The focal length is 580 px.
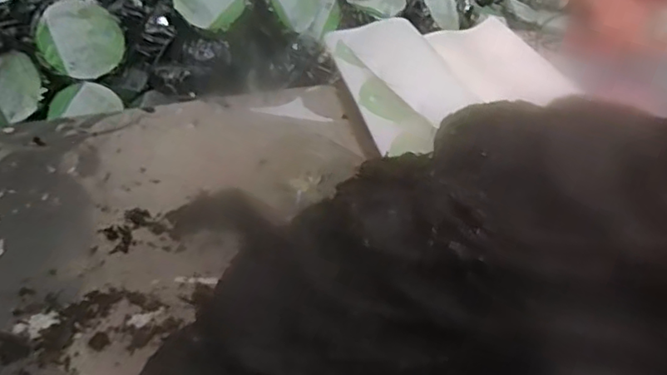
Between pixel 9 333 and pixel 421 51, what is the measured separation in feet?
2.21

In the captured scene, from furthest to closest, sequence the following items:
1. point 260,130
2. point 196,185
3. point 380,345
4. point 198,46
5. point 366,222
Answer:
point 198,46
point 260,130
point 196,185
point 366,222
point 380,345

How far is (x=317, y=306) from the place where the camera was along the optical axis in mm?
535

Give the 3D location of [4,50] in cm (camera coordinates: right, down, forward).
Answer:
(-65.1, -27.5, 127.5)

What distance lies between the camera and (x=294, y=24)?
1.39 meters

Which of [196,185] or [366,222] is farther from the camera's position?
[196,185]

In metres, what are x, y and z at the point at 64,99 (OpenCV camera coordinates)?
(-0.534, -0.177, 1.264)

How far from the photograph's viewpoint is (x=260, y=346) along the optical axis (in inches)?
21.37

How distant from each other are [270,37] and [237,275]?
0.91m

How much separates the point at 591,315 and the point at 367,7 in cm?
118.9

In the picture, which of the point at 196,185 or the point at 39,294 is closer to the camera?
the point at 39,294

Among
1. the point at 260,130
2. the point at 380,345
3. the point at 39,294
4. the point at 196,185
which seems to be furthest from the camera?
the point at 260,130

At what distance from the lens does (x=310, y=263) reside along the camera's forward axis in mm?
566

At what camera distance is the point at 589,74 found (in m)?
1.03

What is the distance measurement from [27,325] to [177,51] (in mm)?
843

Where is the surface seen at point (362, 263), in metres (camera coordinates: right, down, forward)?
(0.028, 0.069, 0.531)

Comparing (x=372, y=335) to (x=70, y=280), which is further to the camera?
(x=70, y=280)

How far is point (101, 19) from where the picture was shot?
123.5 centimetres

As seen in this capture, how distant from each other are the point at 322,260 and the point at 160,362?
182mm

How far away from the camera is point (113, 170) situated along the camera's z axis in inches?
33.32

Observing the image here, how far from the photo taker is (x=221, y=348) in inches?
22.08

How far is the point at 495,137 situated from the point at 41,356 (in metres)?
0.48

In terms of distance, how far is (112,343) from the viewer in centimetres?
61.5
